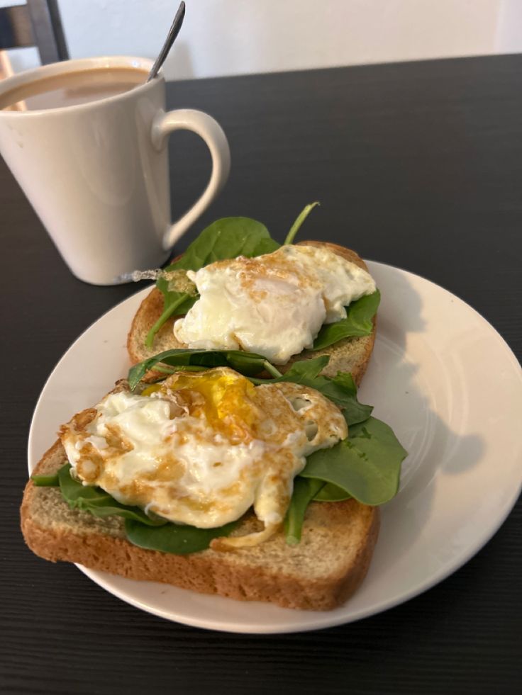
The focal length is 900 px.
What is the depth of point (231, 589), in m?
0.299
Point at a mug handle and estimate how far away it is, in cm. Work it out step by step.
Position in the image: (215, 152)
Edges: (174, 243), (194, 110)
Size in pixels = sqrt((194 - 174)**2 + (243 - 110)**2) = 134 px
Physical size ~ 6.3 cm
Depth = focal length * physical size / size in pixels = 900 * 6.3 / 134 = 42.3 cm
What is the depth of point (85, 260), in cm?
44.7
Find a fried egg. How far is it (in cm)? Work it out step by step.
Position in the image: (205, 448)
Edges: (67, 454), (345, 435)
Size in pixels = sqrt((345 - 67)**2 + (454 - 435)**2) = 279 px
Physical size ~ 9.7 cm
Depth = focal length * physical size / size in pixels = 900 * 9.7 / 279 = 31.3 cm
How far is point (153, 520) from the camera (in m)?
0.305
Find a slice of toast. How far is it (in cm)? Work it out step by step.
Position in the image: (213, 569)
Edges: (23, 527), (367, 569)
Size in pixels = sqrt((367 - 23)**2 + (569 - 527)**2) = 347 px
Physical size ~ 11.8 cm
Depth = focal length * physical size / size in pixels = 900 * 11.8 / 347 = 30.6 cm
